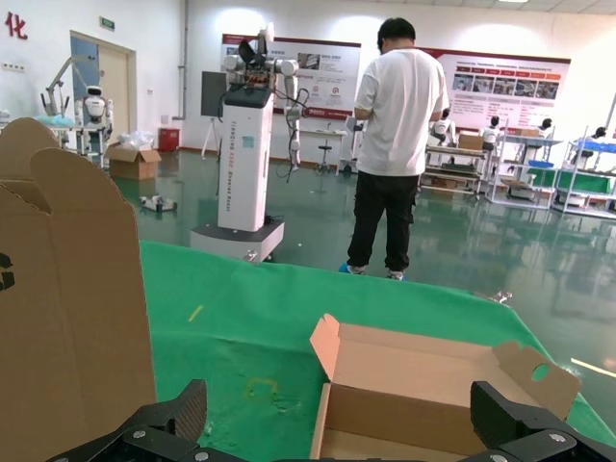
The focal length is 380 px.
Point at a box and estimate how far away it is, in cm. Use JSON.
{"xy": [433, 386], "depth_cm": 47.6}
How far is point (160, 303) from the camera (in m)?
0.604
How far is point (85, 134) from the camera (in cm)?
475.4
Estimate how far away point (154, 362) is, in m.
0.468
